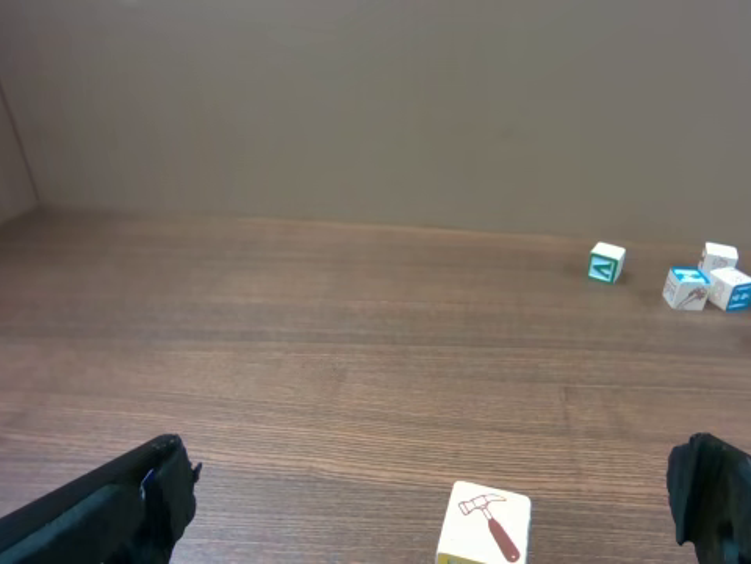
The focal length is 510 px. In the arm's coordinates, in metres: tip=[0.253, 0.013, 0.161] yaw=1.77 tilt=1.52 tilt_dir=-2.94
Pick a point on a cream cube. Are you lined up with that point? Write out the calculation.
Cream cube: pixel (474, 541)
Going straight down, the gripper lands: below the image
Error right in the image ≈ 0.016 m
Error up in the image ≈ 0.039 m
Image right, in the arm's axes = (cos(yaw), sin(yaw)) = (cos(1.77), sin(1.77)) = (-0.198, 0.980)
Image up, in the arm's axes = (-sin(yaw), cos(yaw)) = (-0.980, -0.198)
Move = error right × image right + error up × image up = 0.016 × (-0.198, 0.980) + 0.039 × (-0.980, -0.198) = (-0.041, 0.008) m
Target = tip + move = (0.253, 0.013) + (-0.041, 0.008) = (0.212, 0.021) m
Length of the move = √((-0.041)² + 0.008²) = 0.042 m
Lined up (within 0.02 m)? 0.042 ≥ 0.02, so no
